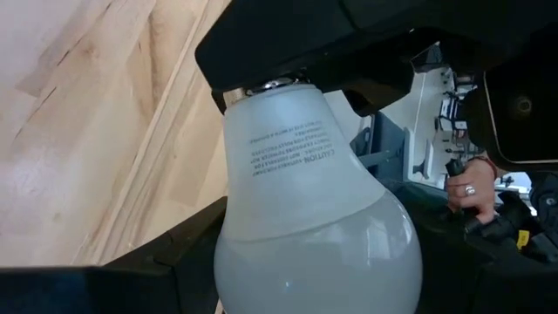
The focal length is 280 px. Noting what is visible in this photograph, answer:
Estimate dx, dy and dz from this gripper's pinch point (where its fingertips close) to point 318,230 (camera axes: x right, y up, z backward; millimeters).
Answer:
(-1, 2, 41)

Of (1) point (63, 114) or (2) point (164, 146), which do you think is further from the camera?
(2) point (164, 146)

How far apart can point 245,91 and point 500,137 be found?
11.6cm

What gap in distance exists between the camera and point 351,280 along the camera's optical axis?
6.7 centimetres

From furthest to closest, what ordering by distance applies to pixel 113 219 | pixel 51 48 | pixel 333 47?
pixel 113 219 → pixel 51 48 → pixel 333 47

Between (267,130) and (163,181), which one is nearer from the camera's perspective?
(267,130)

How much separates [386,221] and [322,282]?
0.02 meters

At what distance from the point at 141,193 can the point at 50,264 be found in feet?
0.31

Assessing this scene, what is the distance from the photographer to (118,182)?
0.28m

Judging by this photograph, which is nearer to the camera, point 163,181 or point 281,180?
point 281,180

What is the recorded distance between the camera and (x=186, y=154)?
34.1 centimetres

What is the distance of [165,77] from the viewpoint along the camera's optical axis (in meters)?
0.31

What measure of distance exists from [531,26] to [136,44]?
0.31m

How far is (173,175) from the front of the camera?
0.33 meters

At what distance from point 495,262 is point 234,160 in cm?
6.6

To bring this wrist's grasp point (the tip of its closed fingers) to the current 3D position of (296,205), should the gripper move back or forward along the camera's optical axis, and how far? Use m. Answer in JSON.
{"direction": "back", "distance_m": 0.038}

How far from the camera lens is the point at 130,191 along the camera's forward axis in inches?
11.50

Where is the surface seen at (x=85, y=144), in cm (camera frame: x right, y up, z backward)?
(-18.0, 1.4, -25.7)

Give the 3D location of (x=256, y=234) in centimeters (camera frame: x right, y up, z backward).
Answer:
(-0.6, -1.9, -7.2)

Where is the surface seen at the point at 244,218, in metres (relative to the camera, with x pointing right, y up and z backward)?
(-0.010, -0.016, -0.075)

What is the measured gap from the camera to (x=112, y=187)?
27.8cm

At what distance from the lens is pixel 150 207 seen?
31.2 centimetres

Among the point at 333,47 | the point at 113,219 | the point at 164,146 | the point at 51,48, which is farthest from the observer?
the point at 164,146

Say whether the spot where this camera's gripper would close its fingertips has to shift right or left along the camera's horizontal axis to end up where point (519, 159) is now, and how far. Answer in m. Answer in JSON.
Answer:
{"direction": "right", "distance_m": 0.091}

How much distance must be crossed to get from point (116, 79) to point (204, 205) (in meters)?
0.18

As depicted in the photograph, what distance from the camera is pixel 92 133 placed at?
0.26 m

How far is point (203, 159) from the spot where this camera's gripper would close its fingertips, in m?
0.28
